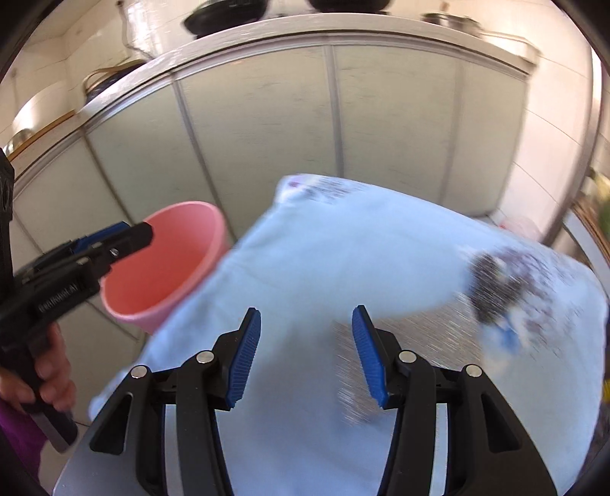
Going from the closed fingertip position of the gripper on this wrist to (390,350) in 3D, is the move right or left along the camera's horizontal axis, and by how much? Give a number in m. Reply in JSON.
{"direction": "right", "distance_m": 0.032}

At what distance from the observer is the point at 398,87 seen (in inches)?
19.13

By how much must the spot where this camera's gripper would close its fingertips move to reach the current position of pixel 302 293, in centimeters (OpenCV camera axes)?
(-0.5, 0.4, 9.8)

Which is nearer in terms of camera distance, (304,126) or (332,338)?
(332,338)

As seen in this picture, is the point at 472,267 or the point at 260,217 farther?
the point at 260,217

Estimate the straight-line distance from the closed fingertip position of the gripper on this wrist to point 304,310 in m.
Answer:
0.087

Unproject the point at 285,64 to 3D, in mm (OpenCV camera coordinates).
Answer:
(-50, -454, 435)

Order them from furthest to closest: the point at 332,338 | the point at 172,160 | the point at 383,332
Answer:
the point at 172,160, the point at 332,338, the point at 383,332

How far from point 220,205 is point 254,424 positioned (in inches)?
27.16

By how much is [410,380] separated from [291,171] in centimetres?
66.9

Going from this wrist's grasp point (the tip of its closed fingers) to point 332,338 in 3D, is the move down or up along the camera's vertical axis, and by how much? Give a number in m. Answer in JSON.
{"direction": "down", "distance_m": 0.038}

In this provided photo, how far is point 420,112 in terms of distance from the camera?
537mm

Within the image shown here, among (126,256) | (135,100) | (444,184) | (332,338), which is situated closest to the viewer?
(126,256)

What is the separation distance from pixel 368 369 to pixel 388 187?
0.745 m

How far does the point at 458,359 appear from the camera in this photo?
15.5 cm

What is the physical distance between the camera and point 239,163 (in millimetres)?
628

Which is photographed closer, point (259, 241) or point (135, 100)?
point (259, 241)

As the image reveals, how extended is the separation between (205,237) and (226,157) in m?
0.328

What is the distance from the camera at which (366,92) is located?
1.638 feet

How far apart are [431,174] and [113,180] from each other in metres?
1.102

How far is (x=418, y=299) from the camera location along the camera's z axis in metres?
0.202

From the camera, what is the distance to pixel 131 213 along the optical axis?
0.685 metres

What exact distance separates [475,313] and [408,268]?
0.282 feet

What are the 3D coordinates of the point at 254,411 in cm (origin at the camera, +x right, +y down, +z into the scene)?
(-4.1, 12.9, 15.4)

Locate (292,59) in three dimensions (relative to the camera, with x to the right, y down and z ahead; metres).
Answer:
(-0.031, -0.465, 0.426)

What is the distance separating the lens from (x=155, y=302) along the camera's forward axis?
36.2 cm

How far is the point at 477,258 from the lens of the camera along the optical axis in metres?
0.217
